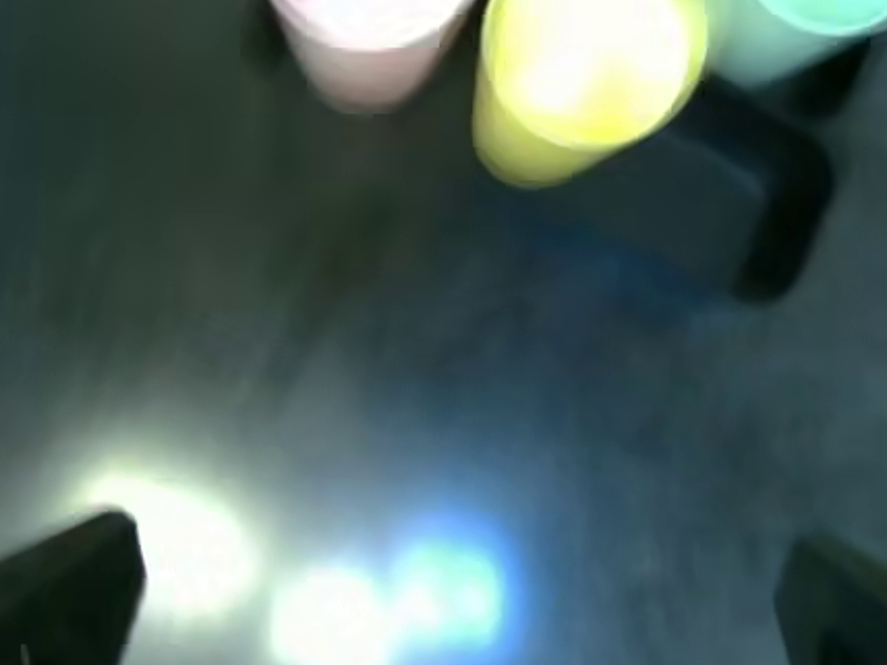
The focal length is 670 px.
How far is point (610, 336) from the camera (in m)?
0.33
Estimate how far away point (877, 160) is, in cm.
34.4
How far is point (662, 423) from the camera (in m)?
0.33
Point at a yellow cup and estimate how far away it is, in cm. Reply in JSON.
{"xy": [593, 46], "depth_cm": 23.5}
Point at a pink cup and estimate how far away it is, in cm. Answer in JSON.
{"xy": [367, 30], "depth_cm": 22.9}
